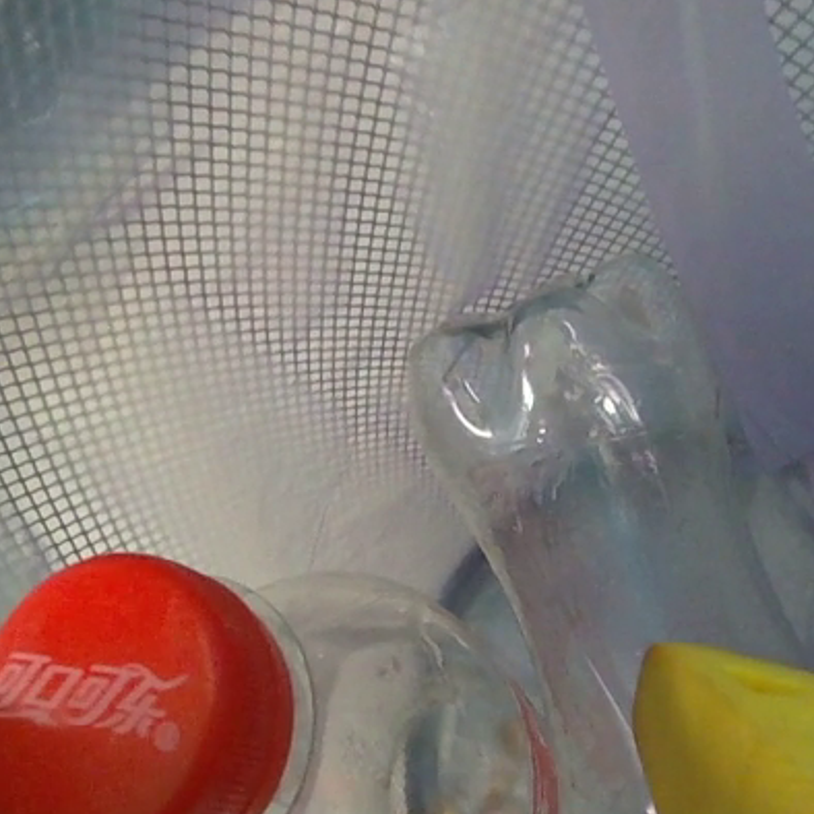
The separation between the fingertips and the red cap located at 129,717 measures 2.6 cm.
